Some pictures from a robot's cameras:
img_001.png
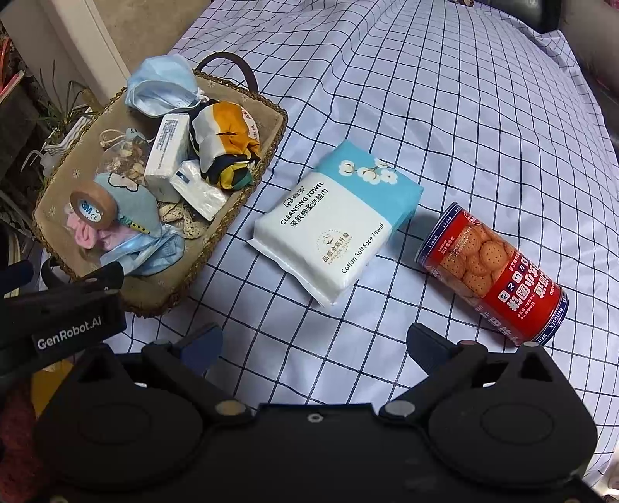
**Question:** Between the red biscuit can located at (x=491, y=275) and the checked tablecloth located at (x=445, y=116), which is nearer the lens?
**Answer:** red biscuit can

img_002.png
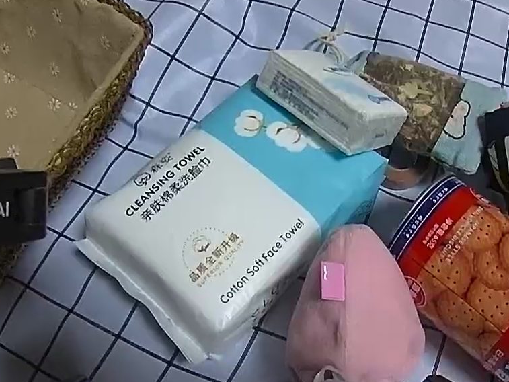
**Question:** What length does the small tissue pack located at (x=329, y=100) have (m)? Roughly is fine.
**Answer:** 0.08

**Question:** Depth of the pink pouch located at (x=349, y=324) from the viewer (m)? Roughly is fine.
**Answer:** 0.21

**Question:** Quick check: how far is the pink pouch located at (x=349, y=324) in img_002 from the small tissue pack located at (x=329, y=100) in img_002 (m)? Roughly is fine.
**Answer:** 0.12

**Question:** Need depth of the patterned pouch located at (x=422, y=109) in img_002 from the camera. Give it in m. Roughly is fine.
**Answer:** 0.28

